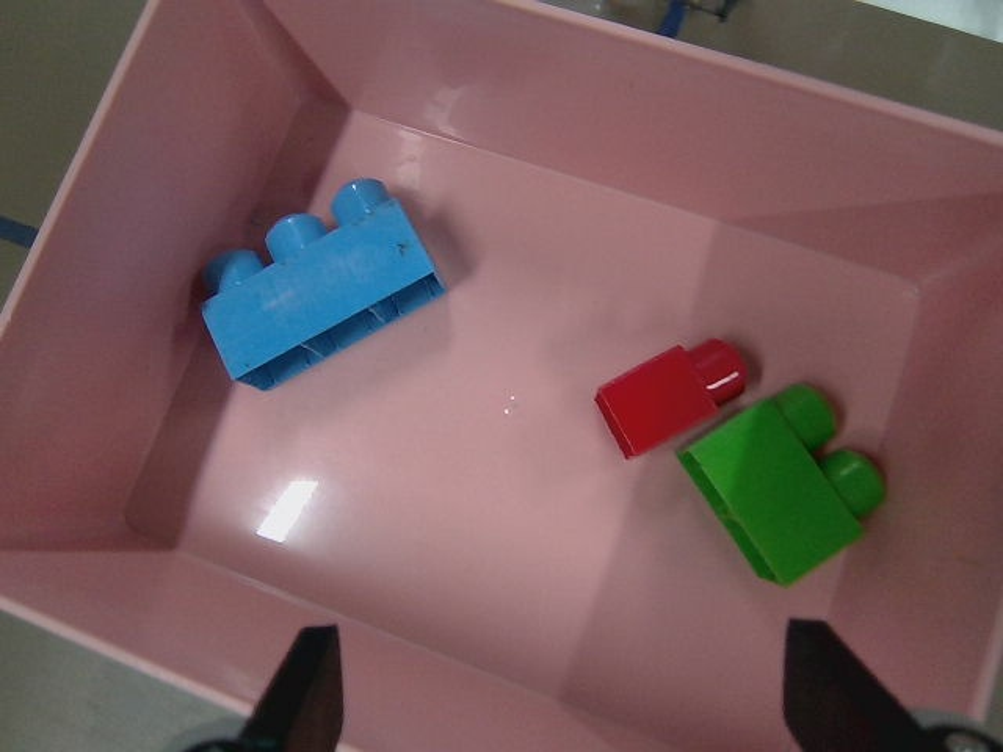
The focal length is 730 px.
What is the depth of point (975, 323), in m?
0.289
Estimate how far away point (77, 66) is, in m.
0.359
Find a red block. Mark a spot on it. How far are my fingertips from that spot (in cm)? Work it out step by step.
Where the fingertips would meet: at (558, 638), depth ~ 16.0 cm
Red block: at (669, 392), depth ~ 32.1 cm
Ahead = object depth - fingertip depth = 32.1 - 16.0 = 16.1 cm
Right of the fingertips ~ 6.1 cm
Down from the fingertips ~ -5.0 cm
Total distance = sqrt(ahead**2 + right**2 + down**2) = sqrt(16.1**2 + 6.1**2 + (-5.0)**2) = 17.9 cm
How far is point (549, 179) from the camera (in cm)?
35.0
